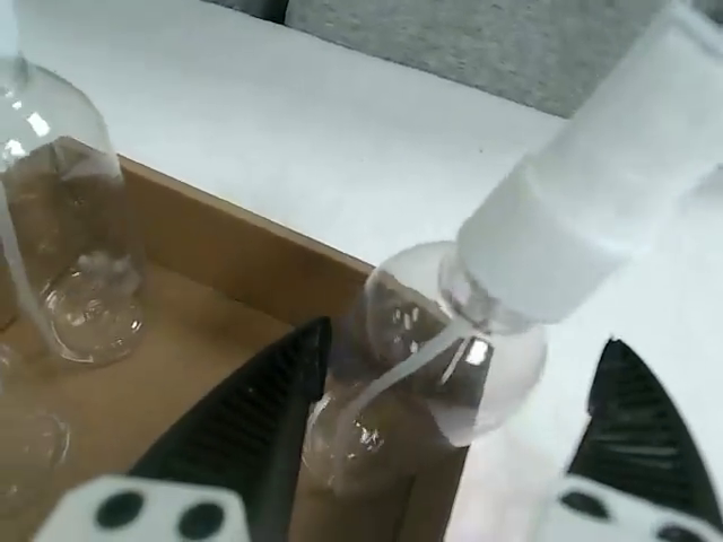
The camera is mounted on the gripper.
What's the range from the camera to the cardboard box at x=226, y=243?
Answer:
187mm
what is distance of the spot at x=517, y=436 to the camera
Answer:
204mm
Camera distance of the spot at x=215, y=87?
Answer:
299mm
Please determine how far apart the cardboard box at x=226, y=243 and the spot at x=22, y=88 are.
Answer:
82mm
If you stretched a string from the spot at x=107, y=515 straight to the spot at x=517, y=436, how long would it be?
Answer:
167mm
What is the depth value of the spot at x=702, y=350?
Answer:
253mm
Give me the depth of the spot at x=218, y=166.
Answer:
266mm
